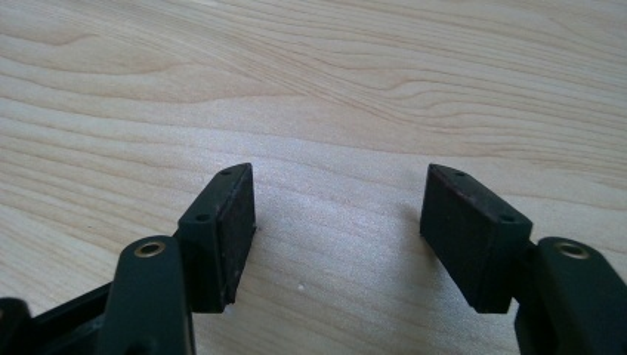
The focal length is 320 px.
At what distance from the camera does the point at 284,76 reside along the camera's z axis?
0.14m

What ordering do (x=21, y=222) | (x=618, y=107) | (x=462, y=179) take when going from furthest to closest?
(x=618, y=107) > (x=21, y=222) > (x=462, y=179)

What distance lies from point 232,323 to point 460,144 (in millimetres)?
104

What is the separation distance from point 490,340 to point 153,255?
94 millimetres

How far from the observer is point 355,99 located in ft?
0.45

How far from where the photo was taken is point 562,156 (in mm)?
124

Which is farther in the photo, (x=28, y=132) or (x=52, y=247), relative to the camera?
(x=28, y=132)

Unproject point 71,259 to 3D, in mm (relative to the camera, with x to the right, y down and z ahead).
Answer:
(-77, 26, 102)

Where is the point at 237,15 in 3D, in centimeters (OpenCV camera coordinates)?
(-3.9, -8.2, 16.3)

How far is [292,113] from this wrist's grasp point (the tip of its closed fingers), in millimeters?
42

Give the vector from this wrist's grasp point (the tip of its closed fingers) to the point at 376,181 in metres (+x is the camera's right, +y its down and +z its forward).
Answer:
(0.014, -0.005, 0.005)

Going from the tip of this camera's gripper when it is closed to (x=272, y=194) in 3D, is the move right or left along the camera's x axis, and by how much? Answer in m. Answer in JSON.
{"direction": "left", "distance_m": 0.023}

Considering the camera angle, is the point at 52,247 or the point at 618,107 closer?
the point at 52,247

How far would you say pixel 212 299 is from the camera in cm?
7.0

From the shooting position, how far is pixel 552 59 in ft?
0.49

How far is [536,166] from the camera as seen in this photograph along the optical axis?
0.399 ft

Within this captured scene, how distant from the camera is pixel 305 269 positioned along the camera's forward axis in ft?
0.33

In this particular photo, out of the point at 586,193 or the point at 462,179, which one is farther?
the point at 586,193

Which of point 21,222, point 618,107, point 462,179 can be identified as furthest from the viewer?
point 618,107

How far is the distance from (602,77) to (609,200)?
6.5cm

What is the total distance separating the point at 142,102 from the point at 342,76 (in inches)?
3.39

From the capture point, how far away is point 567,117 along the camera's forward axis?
0.438 feet

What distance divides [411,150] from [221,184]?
0.249ft

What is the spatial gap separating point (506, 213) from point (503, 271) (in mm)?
12

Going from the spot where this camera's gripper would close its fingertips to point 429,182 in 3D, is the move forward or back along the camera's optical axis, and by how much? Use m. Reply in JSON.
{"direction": "back", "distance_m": 0.021}

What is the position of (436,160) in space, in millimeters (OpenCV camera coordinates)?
(47, -6, 122)

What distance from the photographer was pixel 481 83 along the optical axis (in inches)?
5.59
